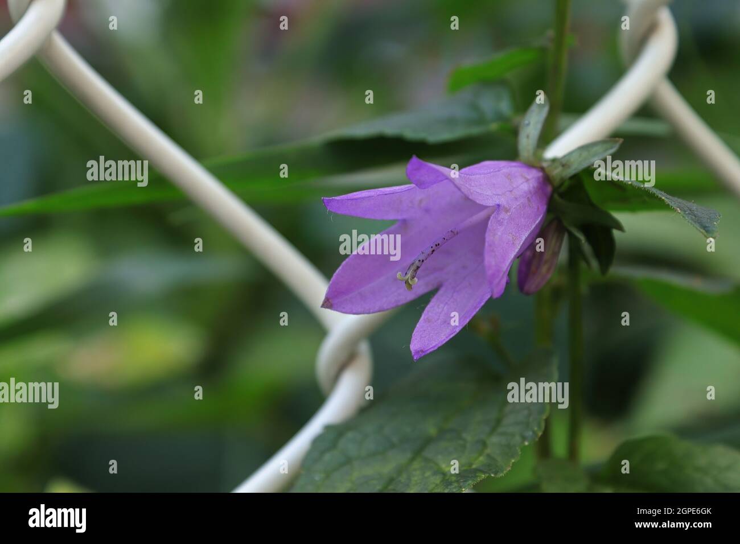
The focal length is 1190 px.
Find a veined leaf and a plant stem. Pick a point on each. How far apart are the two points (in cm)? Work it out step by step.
Veined leaf: pixel (431, 433), depth ≈ 14.6 cm
Plant stem: pixel (574, 347), depth ≈ 15.6 cm
Gap in the image plane ≈ 2.2 cm
Depth gap = 15.6 − 14.6 = 1.0 cm
Total distance = √(gap in the image plane² + depth gap²) = √(2.2² + 1.0²) = 2.4 cm
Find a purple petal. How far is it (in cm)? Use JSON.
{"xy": [382, 271], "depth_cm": 13.8}
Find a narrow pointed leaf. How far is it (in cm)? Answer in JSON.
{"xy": [441, 118], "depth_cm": 16.7}
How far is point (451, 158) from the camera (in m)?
0.182
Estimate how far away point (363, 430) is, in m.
0.148
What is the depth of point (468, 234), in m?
0.142
